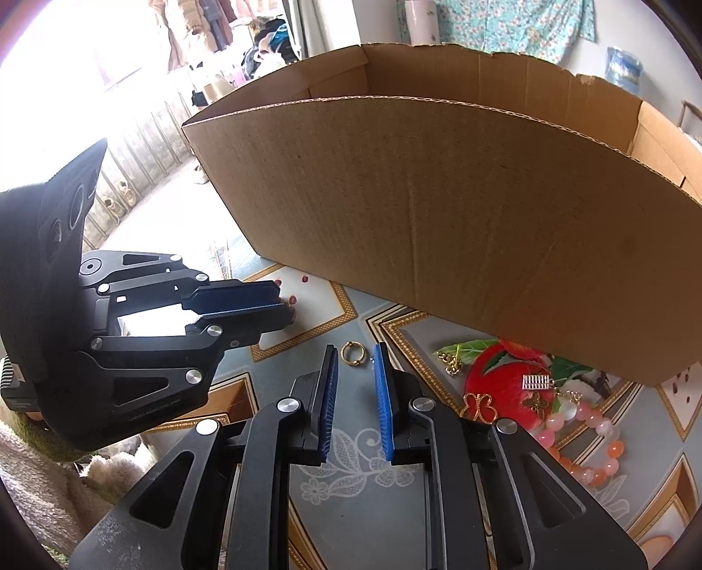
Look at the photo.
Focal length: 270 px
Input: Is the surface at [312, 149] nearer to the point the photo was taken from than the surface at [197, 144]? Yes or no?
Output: yes
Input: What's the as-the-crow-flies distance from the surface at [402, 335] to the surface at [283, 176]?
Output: 9.7 cm
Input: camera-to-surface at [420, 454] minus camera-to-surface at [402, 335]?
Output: -7.4 cm
